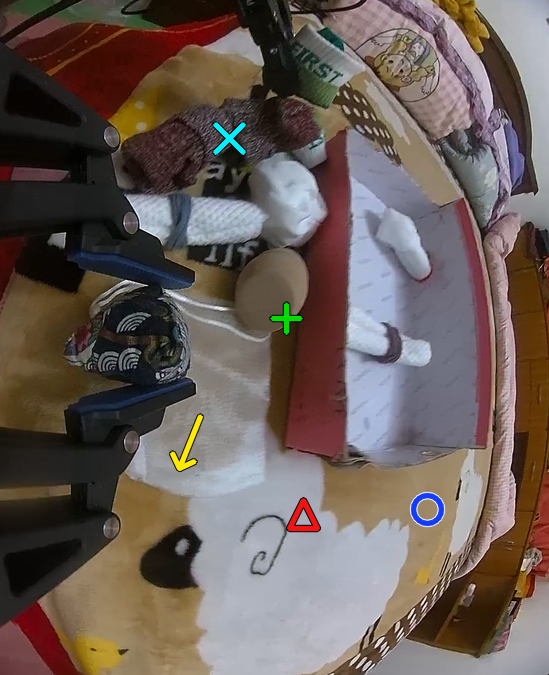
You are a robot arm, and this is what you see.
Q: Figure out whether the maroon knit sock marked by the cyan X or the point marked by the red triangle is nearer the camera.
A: maroon knit sock marked by the cyan X
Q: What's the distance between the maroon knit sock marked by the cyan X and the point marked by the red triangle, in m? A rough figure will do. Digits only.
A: 0.26
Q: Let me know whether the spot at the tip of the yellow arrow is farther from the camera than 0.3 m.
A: nope
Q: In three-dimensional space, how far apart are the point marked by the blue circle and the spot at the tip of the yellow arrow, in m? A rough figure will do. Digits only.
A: 0.39
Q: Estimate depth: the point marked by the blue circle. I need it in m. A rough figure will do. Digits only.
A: 0.34
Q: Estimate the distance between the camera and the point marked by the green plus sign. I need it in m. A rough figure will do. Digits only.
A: 0.16
